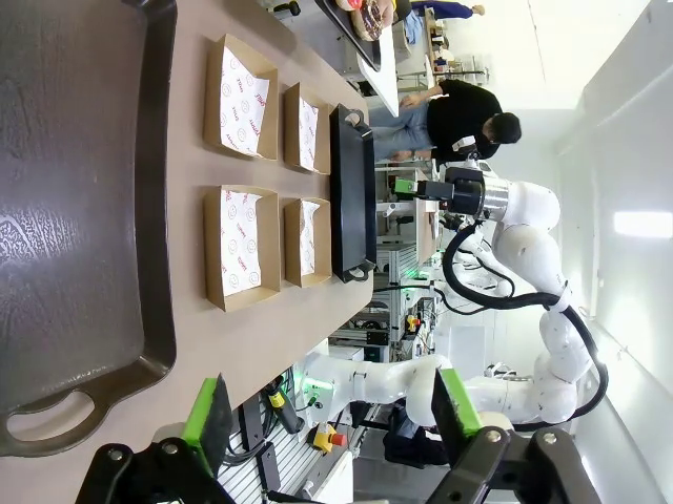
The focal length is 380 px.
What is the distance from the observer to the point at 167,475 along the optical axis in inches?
3.32

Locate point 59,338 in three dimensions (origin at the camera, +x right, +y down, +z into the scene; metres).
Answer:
(-0.218, 0.064, 0.239)

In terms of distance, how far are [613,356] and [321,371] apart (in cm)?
290.5

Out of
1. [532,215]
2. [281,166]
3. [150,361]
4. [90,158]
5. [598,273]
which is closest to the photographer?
[90,158]

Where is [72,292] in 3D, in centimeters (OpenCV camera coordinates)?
(-21.1, 2.8, 25.3)

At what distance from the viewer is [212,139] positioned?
0.417 meters

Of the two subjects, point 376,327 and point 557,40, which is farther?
point 557,40

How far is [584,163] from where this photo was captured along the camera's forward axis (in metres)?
3.236

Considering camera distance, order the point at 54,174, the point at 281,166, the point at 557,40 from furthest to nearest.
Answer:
the point at 557,40 > the point at 281,166 > the point at 54,174

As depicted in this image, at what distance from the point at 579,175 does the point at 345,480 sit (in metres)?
3.714

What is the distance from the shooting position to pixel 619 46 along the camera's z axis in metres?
2.085

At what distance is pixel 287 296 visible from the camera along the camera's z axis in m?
0.613

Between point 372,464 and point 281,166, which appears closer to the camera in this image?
point 281,166

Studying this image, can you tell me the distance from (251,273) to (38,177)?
326mm

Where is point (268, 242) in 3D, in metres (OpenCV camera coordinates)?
(-0.094, -0.021, 0.527)

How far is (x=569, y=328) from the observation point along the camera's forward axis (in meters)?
0.636

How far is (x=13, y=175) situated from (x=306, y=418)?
2.974 ft

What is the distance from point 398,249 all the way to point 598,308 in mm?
2172

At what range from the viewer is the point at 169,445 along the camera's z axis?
0.303 feet

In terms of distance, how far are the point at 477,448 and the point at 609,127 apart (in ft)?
11.862

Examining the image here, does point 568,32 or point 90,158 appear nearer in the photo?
point 90,158

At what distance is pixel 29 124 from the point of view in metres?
0.205

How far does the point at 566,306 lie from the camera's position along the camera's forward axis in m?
0.626
